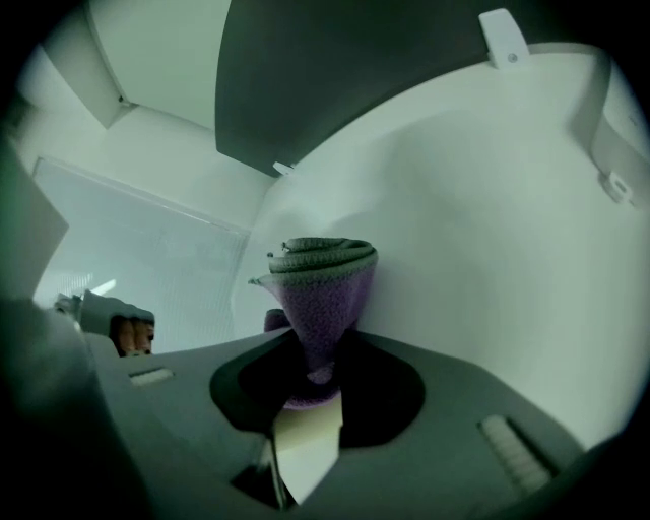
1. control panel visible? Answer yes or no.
no
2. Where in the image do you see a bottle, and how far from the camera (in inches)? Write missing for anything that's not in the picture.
missing
